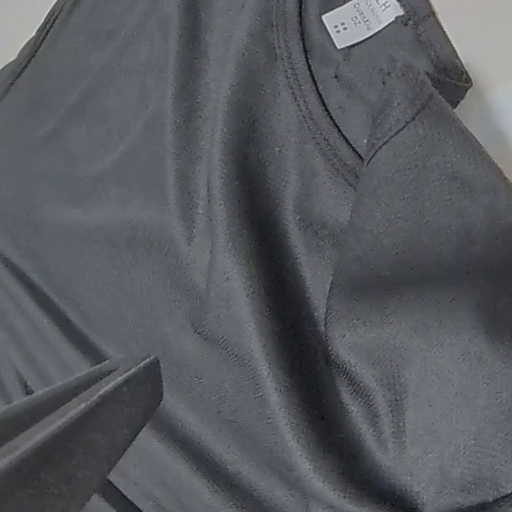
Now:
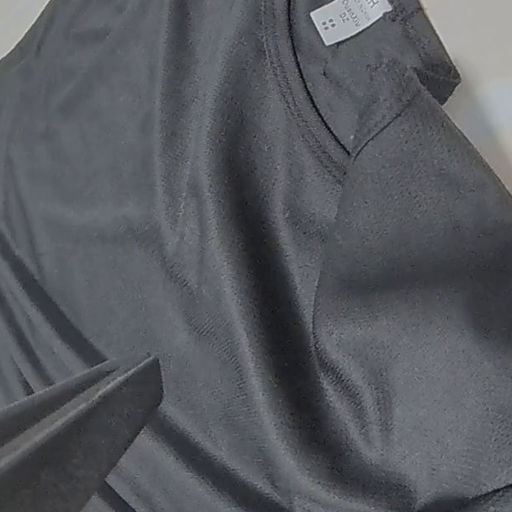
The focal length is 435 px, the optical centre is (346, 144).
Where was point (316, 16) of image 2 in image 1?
[327, 19]
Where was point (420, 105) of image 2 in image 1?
[433, 109]
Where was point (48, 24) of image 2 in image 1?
[55, 24]
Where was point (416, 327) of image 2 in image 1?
[427, 329]
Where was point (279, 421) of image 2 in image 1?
[288, 422]
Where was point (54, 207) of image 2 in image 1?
[61, 207]
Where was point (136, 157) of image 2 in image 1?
[144, 157]
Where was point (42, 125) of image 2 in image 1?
[49, 125]
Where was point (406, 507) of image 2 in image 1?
out of view
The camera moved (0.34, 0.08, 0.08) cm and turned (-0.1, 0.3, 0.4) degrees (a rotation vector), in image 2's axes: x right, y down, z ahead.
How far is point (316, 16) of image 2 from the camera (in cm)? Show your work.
In image 1: (327, 19)
Lens distortion: small
Corrected for the turn = (327, 19) rotated by (0.1, -0.3, -0.4) degrees = (324, 18)
Disparity in x = 324 − 316 = 8 px, too small to triangulate
Depth ≈ 18.0 cm
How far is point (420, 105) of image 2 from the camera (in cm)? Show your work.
In image 1: (433, 109)
Lens distortion: small
Corrected for the turn = (433, 109) rotated by (0.1, -0.3, -0.4) degrees = (430, 108)
Disparity in x = 430 − 420 = 10 px
Pixels from centre = 430 − 346 = 84 px
Depth = (focal length × move right − pixels from centre × move ahead) / disparity = (435 × 0.34 − 84 × 0.08) / 10 = (147.9 − 6.72) / 10 = 141.18 / 10 = 14.1 cm
